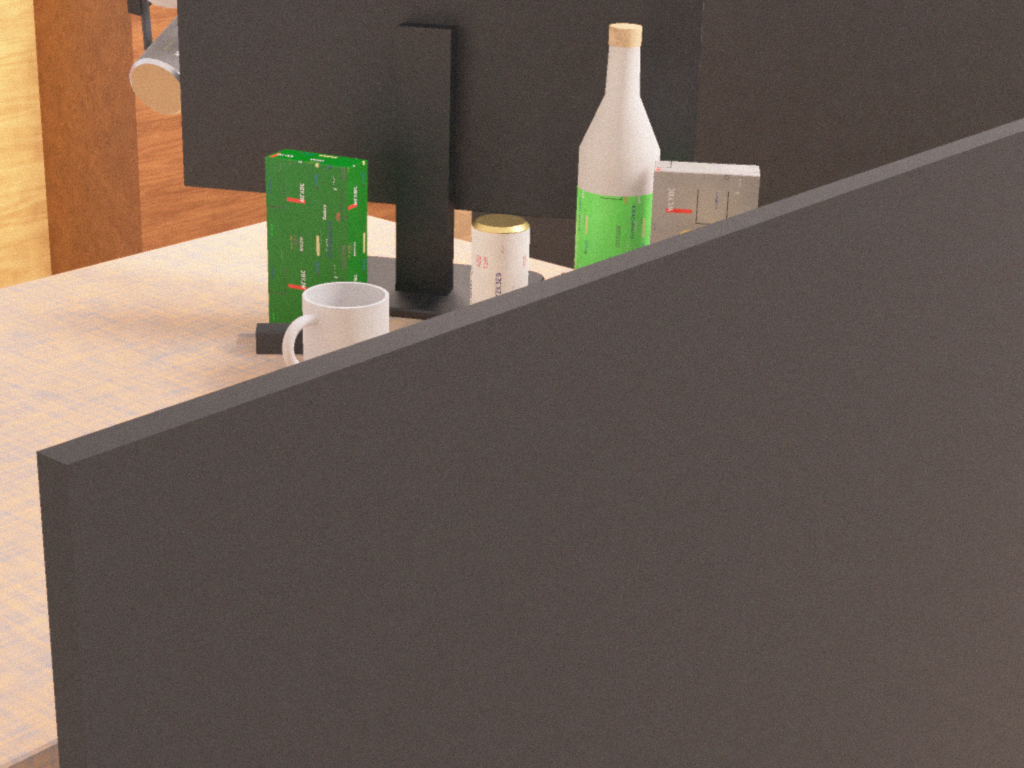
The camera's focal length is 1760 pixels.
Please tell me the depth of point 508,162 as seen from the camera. ~1.76 m
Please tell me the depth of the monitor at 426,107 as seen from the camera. ~1.74 m
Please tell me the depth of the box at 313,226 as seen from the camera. ~1.66 m
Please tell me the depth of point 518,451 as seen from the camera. ~0.93 m
